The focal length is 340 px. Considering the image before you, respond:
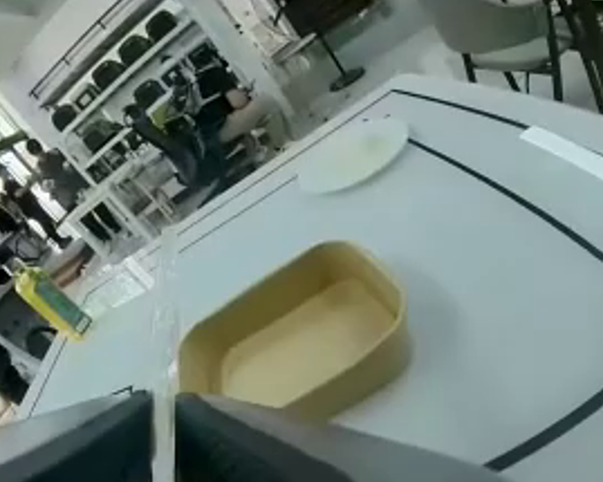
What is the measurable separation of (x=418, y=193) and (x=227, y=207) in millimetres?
323

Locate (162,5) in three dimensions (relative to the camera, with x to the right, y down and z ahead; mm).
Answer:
(-1203, -2395, 2766)

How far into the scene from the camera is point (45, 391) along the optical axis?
1.332 ft

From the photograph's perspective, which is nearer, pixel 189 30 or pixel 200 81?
pixel 200 81

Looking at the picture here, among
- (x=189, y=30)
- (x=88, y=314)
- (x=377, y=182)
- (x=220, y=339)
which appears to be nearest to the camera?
(x=220, y=339)

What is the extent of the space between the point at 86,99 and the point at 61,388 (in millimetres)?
3535

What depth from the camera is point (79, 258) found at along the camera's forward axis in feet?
12.496

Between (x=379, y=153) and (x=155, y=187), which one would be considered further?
(x=155, y=187)

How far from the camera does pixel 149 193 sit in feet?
9.980

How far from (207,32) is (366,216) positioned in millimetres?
3378

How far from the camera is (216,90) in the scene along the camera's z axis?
98.23 inches

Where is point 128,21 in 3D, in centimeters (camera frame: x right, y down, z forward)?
(-151.4, -219.6, 263.1)

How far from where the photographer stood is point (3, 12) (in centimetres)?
204.1

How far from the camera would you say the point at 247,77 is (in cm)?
324.4

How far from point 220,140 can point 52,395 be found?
242.2 cm

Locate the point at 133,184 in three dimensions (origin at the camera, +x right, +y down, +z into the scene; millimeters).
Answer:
(-1592, -552, 2969)

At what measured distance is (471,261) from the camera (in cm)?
26.8

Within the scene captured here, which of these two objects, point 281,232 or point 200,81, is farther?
point 200,81

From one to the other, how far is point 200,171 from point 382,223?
2534 mm

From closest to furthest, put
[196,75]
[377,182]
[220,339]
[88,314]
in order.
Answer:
[220,339] < [377,182] < [88,314] < [196,75]

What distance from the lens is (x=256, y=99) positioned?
2632 millimetres

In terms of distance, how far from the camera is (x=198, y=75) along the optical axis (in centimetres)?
241.6

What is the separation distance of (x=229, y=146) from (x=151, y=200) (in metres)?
1.045
